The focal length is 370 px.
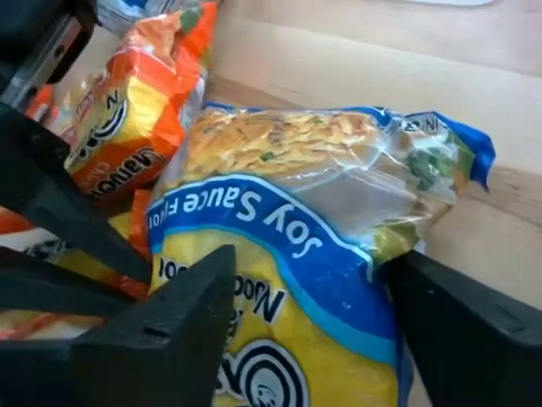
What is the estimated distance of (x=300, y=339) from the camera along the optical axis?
8.9cm

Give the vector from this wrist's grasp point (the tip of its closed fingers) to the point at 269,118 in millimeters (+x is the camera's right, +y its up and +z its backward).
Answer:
(-15, 47, -16)

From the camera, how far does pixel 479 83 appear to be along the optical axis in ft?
0.466

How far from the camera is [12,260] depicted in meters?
0.141

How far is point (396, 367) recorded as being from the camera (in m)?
0.086

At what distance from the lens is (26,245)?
18.3 centimetres

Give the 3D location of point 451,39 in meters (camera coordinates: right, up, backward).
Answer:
(0.079, 0.072, -0.158)

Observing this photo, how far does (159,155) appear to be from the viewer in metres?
0.164

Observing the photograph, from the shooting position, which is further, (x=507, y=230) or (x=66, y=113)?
(x=66, y=113)

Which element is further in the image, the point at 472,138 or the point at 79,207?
the point at 79,207

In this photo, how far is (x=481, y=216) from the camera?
0.120m

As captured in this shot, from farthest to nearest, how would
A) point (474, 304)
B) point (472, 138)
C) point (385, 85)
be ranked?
point (385, 85)
point (472, 138)
point (474, 304)

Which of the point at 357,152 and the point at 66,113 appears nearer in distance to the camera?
the point at 357,152

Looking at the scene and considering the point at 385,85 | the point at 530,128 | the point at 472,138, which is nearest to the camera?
the point at 472,138

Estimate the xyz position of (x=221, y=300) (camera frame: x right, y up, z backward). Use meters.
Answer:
(-0.012, -0.023, -0.088)

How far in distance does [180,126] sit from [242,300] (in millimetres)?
101

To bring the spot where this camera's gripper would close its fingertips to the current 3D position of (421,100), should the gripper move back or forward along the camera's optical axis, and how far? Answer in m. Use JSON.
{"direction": "forward", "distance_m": 0.042}

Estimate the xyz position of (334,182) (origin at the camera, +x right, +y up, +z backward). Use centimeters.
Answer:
(1.7, 0.5, -9.5)

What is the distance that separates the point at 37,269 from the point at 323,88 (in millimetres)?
145

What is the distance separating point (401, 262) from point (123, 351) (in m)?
0.072

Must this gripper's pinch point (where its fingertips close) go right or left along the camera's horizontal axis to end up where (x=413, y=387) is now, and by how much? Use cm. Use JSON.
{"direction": "right", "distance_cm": 2.8}

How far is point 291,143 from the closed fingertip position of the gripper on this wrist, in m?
0.038

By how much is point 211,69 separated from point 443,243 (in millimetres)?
175

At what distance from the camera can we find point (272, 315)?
0.306 ft

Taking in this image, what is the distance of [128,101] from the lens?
16.2 cm

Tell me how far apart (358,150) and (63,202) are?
106 millimetres

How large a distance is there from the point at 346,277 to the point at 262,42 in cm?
17.6
